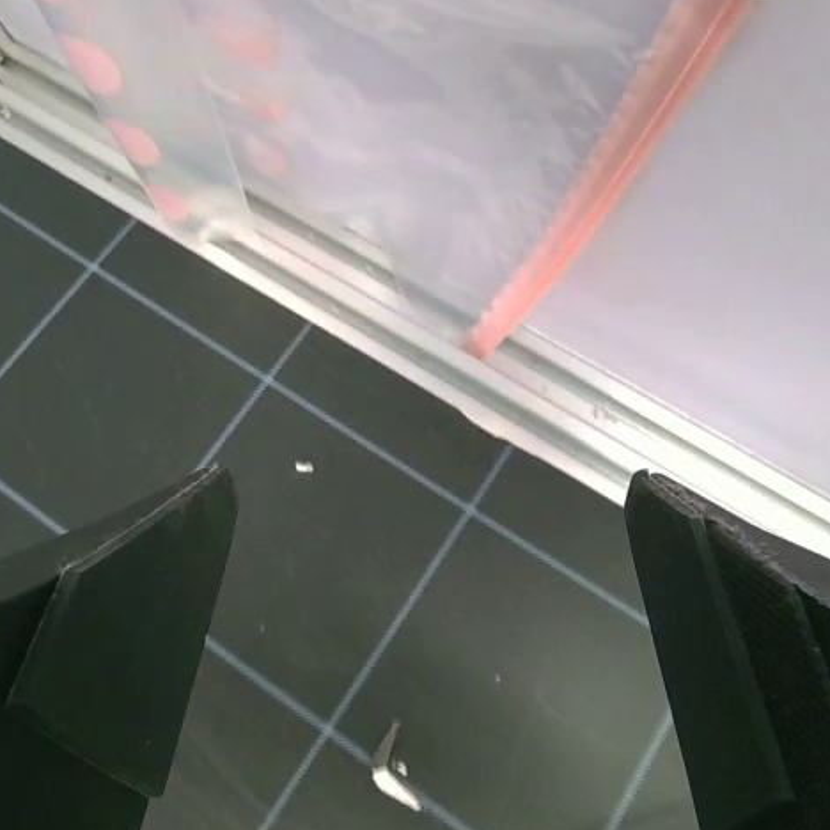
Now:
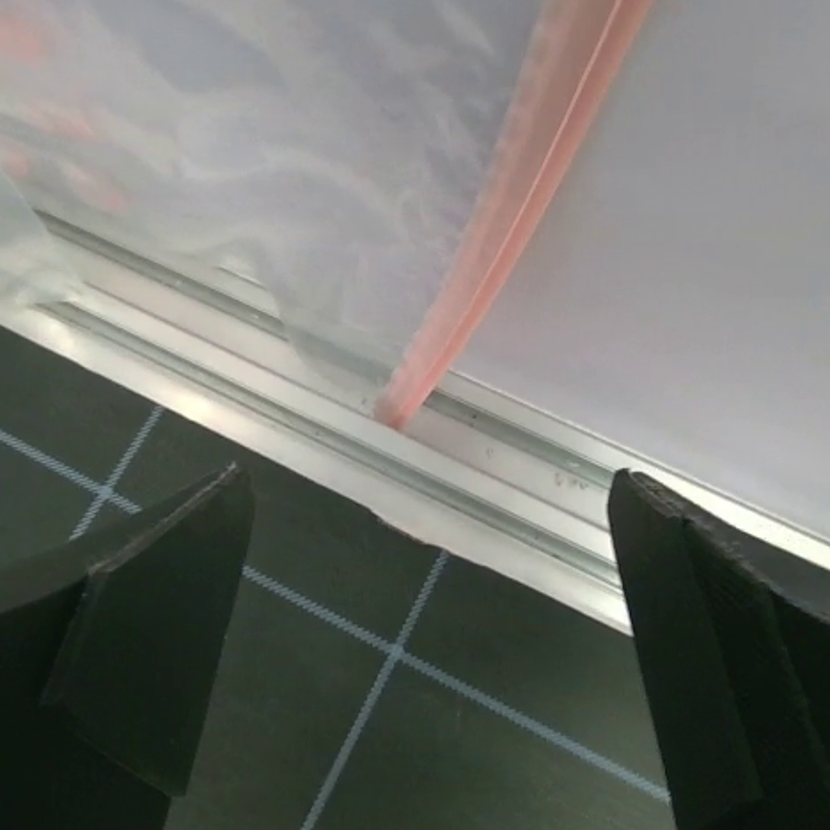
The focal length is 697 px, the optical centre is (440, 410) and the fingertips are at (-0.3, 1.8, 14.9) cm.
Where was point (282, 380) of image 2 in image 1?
[395, 314]
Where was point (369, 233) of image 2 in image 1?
[477, 211]
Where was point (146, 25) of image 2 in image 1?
[354, 57]
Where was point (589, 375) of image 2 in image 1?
[628, 335]
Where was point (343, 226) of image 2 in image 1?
[455, 205]
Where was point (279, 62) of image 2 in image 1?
[445, 88]
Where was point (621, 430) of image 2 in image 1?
[648, 380]
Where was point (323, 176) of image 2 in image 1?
[450, 168]
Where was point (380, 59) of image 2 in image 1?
[514, 96]
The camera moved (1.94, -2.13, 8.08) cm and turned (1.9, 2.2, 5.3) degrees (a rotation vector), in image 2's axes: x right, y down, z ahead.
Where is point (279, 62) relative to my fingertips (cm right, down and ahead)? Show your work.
Same point in image 1: (445, 88)
Lens distortion: small
Without the rotation = (445, 88) rotated by (-1.9, -2.2, -5.3) degrees = (390, 117)
Shift in x = 390 - 279 = 111 px
Pixels from centre = 390 - 440 = -50 px
Depth = (focal length * move right - pixels from centre * move ahead) / shift = (697 * 1.94 - (-50) * 8.08) / 111 = (1352.18 - (-404)) / 111 = 1756.18 / 111 = 15.8 cm
Right of the camera = (x - centre x) * depth / focal length = (279 - 440) * 15.8 / 697 = -3.6 cm
Down from the camera = (y - centre y) * depth / focal length = (62 - 410) * 15.8 / 697 = -7.9 cm
From the fingertips = (right, down, depth) - fingertips = (-3.6, -7.9, 15.8) - (-0.3, 1.8, 14.9) = (-3.3, -9.7, 0.9) cm
Between the fingers? no
